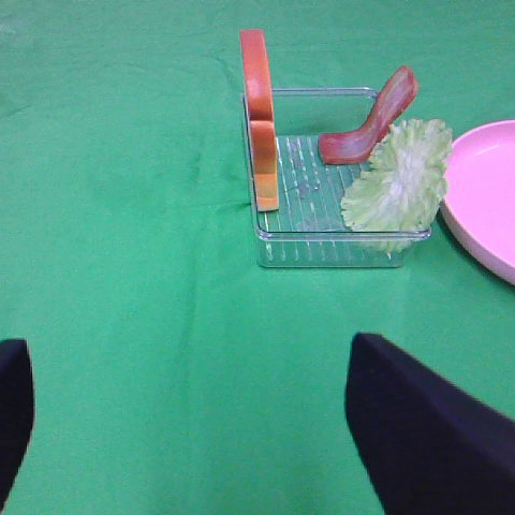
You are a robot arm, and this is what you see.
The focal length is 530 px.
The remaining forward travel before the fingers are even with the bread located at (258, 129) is 31.9 centimeters.
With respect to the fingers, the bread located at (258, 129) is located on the right.
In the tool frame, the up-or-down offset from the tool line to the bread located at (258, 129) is 0.1 centimeters up.
